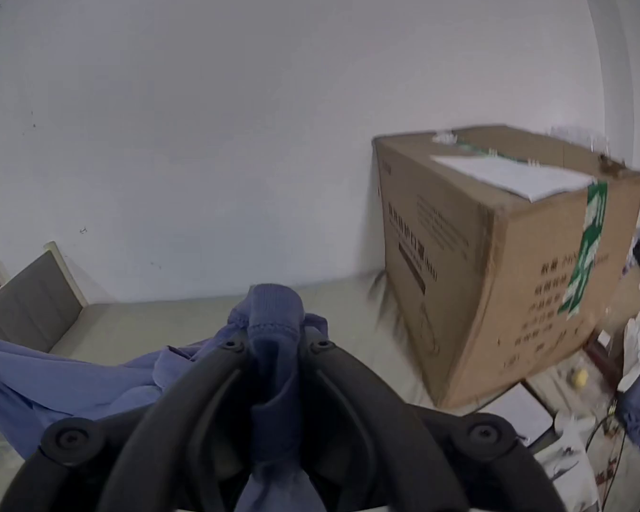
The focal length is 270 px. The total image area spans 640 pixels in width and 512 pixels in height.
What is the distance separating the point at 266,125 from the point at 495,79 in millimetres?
875

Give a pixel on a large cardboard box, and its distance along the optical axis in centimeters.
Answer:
(502, 260), 33.5 centimeters

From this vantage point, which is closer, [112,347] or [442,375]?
[442,375]

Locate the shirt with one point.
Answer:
(274, 325)

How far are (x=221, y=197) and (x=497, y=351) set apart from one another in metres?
0.90

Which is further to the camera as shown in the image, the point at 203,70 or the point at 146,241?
the point at 146,241

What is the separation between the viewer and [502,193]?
1.076 ft

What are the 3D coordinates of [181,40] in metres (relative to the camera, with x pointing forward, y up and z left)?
(0.583, 0.677, 0.418)

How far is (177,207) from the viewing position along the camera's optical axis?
34.37 inches

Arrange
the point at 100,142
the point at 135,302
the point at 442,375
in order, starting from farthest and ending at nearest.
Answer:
1. the point at 135,302
2. the point at 100,142
3. the point at 442,375

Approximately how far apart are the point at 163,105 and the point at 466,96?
41.68 inches

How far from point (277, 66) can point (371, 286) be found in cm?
81.4

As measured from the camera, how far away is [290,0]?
56.4cm

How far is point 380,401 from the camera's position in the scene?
67mm

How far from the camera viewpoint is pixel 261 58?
656 millimetres

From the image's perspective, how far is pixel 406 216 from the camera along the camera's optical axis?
68.0 centimetres

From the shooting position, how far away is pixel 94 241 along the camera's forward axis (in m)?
0.91

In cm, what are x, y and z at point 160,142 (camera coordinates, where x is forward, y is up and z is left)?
(74.7, 38.0, 53.9)

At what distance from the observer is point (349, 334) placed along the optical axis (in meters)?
0.81
